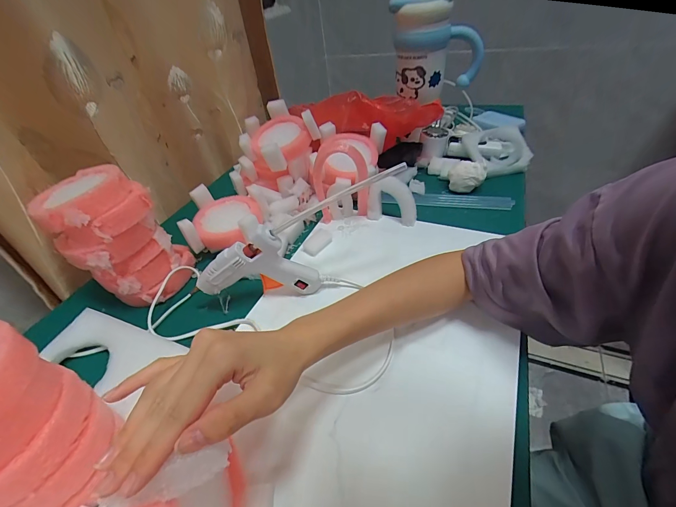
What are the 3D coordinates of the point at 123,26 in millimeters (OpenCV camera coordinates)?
(-380, -401, 570)

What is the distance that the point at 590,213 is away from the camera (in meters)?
0.243

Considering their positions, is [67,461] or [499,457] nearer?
[67,461]

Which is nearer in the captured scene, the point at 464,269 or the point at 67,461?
the point at 67,461

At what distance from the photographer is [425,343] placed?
341mm

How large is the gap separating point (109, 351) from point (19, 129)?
1.176 feet

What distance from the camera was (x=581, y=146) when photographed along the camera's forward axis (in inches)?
42.42

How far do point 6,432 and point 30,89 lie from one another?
46.1cm

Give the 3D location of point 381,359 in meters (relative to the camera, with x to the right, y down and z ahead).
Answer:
(0.045, 0.109, 0.332)

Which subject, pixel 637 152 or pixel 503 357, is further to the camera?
pixel 637 152

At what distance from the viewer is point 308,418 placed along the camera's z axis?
296mm

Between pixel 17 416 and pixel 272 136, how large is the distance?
47.3cm

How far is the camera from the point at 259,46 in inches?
29.40

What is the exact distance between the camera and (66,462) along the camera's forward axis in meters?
0.229

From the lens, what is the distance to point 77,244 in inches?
14.57

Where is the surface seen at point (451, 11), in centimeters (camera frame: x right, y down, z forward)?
(19.4, -41.5, 55.3)

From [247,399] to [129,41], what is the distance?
2.320ft

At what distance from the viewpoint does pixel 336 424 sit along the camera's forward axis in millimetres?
289

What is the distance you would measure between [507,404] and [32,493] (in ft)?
1.199

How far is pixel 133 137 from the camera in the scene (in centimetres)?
53.9

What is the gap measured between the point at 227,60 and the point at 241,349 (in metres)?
0.690

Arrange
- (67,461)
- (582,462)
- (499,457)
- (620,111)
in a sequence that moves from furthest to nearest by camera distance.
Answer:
(620,111) > (582,462) > (499,457) > (67,461)

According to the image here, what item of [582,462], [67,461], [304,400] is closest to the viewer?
[67,461]
